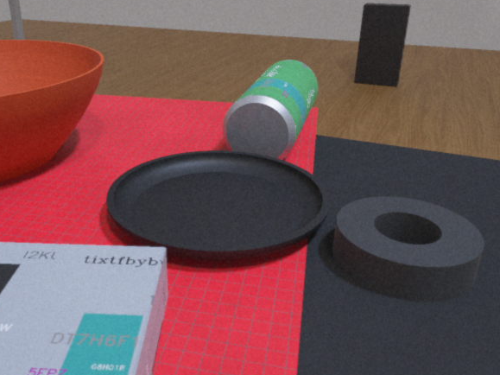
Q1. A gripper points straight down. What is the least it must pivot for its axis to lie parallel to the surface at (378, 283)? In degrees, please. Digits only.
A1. 0

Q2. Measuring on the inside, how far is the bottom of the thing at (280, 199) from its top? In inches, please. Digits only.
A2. 0.4

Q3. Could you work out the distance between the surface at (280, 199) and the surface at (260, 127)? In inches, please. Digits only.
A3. 2.4

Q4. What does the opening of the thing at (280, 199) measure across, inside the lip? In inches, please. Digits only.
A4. 4.8

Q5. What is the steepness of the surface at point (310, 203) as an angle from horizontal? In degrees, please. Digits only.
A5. 30

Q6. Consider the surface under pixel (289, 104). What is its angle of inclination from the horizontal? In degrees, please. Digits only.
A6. 47

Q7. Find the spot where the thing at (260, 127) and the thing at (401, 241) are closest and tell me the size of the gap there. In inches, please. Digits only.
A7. 3.3

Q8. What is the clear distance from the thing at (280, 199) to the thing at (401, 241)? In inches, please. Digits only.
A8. 0.3

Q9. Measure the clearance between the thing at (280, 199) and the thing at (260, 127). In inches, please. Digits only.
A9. 0.2

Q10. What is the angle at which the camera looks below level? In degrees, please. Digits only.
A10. 26

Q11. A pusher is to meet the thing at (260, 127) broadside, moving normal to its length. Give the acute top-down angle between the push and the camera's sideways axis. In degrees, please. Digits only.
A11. 13

